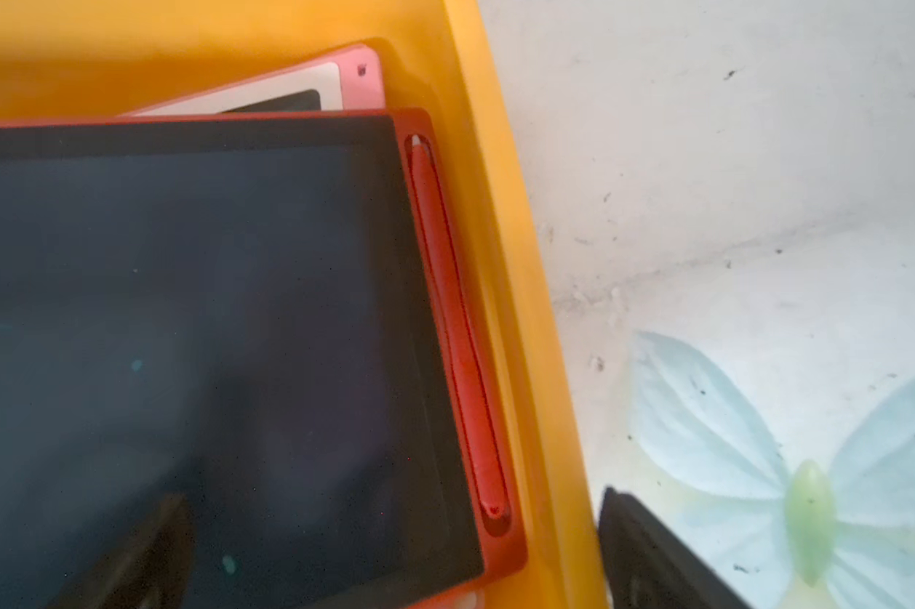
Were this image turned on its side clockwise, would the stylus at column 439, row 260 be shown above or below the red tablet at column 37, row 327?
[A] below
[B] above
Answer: A
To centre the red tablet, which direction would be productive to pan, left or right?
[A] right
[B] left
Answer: B
